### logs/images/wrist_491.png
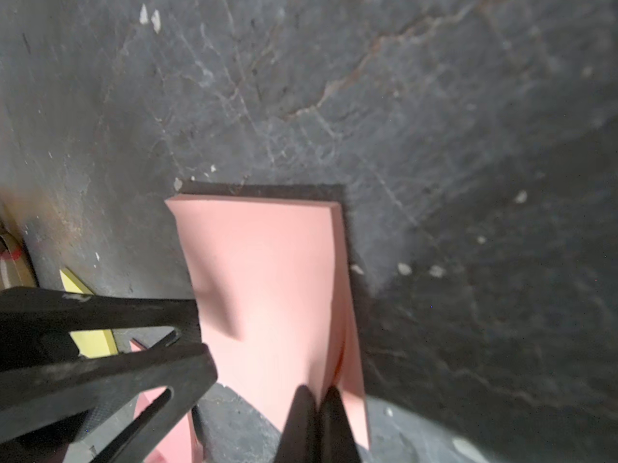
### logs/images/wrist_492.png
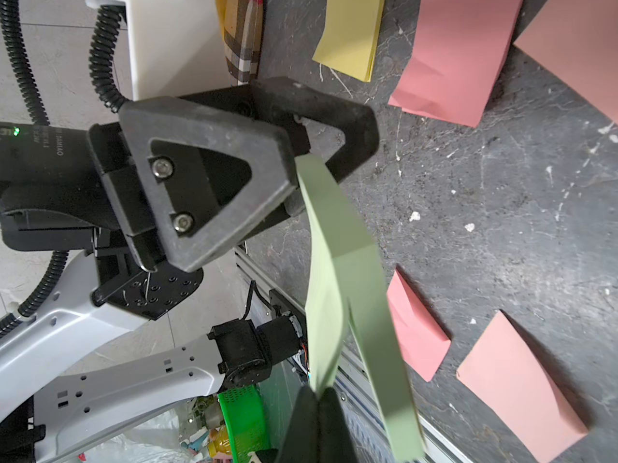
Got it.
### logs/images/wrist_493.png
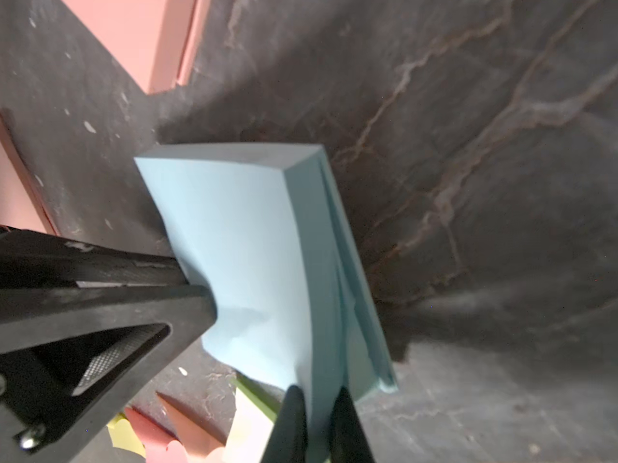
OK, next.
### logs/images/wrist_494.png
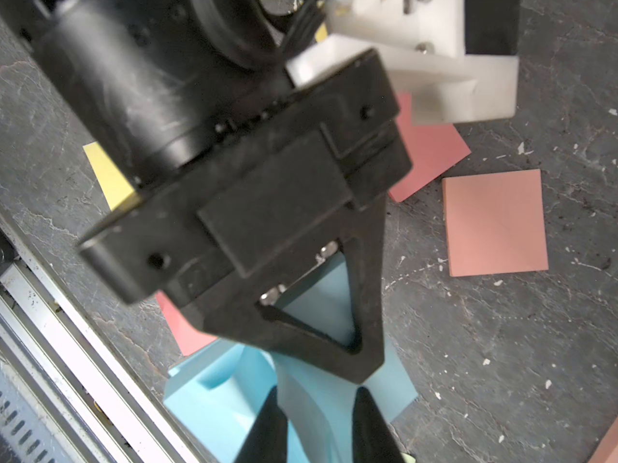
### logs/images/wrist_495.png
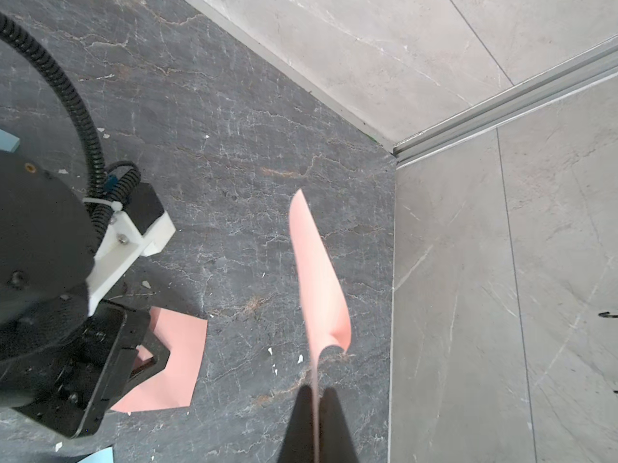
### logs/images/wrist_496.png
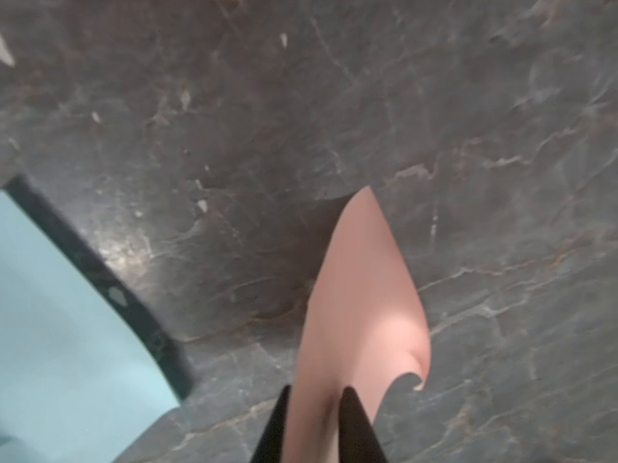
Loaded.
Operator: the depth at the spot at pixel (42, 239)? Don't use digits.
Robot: Three inches
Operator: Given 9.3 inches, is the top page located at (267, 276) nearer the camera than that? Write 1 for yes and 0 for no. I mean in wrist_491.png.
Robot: 1
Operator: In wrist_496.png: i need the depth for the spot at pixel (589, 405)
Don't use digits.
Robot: Seven inches
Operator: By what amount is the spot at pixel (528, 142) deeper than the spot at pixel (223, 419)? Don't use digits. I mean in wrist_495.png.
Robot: Seven inches
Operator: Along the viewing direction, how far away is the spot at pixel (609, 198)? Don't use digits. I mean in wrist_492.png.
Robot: Six inches
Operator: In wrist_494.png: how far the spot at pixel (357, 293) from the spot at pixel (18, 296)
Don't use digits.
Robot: Fourteen inches
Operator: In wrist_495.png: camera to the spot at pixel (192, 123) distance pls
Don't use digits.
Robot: Sixteen inches
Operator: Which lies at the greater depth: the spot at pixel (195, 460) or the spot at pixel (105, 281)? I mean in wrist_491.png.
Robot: The spot at pixel (105, 281)
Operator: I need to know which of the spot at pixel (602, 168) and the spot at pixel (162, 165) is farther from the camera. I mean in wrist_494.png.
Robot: The spot at pixel (602, 168)
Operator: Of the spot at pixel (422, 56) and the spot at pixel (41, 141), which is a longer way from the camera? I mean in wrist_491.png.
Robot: The spot at pixel (41, 141)
